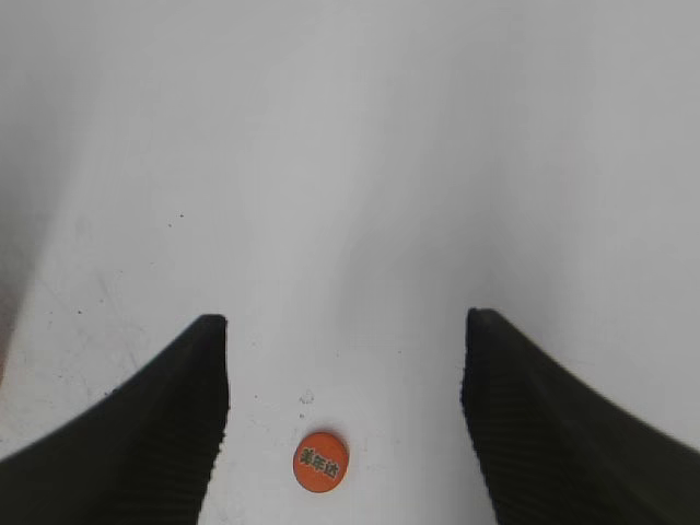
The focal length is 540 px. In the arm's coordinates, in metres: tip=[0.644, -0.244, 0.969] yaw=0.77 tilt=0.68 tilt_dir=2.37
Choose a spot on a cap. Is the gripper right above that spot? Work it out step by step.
Cap: pixel (319, 463)
Going straight down, the gripper lands at: (351, 370)
Offset right in the image: about -0.018 m
Offset up in the image: about -0.047 m
Image right, in the arm's axes = (cos(yaw), sin(yaw)) = (cos(0.77), sin(0.77)) = (0.718, 0.696)
Image up, in the arm's axes = (-sin(yaw), cos(yaw)) = (-0.696, 0.718)
Move = offset right * image right + offset up * image up = -0.018 * (0.718, 0.696) + (-0.047) * (-0.696, 0.718) = (0.020, -0.046) m
Target = tip + move = (0.644, -0.244) + (0.020, -0.046) = (0.664, -0.290) m
Length of the move = sqrt(0.020^2 + (-0.046)^2) = 0.050 m
Lined up (within 0.02 m)? 0.050 >= 0.02, so no
